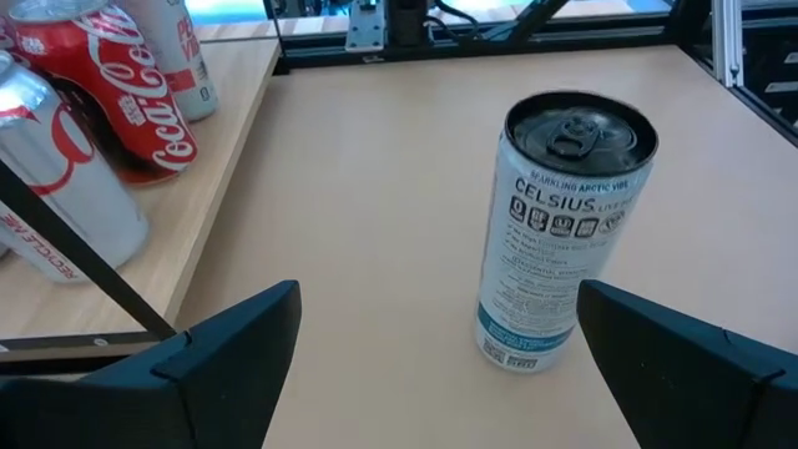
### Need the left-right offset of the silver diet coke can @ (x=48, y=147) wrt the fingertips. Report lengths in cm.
18.5 cm left

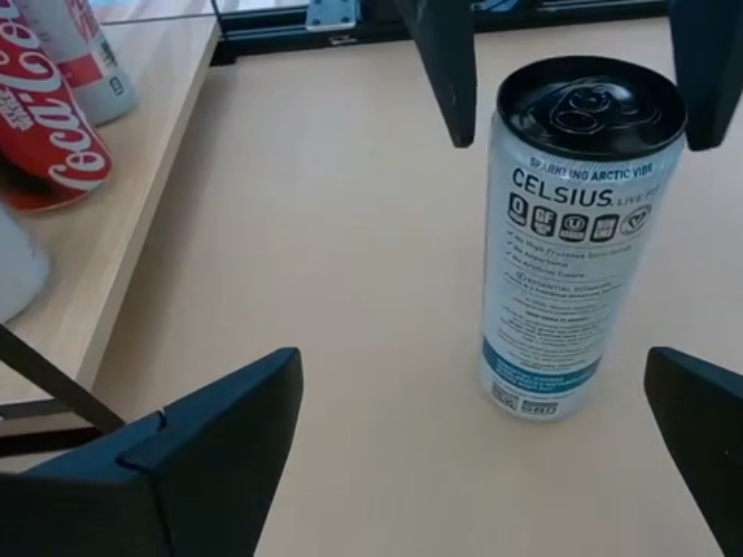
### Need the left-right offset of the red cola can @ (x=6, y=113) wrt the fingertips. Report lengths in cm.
21.6 cm left

